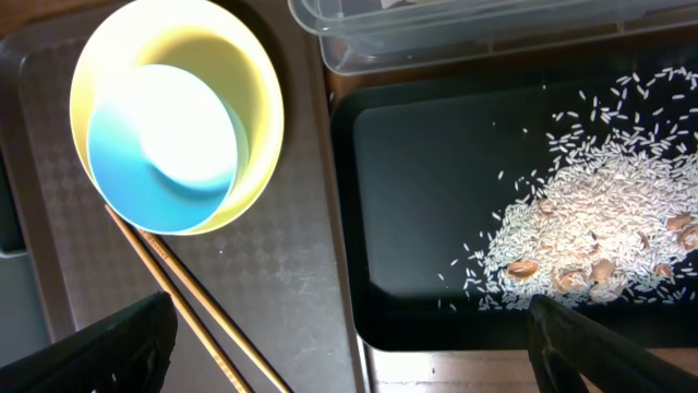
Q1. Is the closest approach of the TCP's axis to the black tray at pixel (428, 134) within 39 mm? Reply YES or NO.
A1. NO.

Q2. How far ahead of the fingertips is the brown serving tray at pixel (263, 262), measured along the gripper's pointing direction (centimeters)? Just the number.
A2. 17.9

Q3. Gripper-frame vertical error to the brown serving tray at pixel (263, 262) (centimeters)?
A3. 10.7 down

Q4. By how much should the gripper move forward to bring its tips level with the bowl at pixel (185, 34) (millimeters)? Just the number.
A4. 238

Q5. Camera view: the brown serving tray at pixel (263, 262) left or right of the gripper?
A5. left

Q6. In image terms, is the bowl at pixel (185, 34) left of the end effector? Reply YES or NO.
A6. YES.

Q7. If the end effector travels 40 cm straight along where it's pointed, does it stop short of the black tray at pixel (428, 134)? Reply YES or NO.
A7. NO.

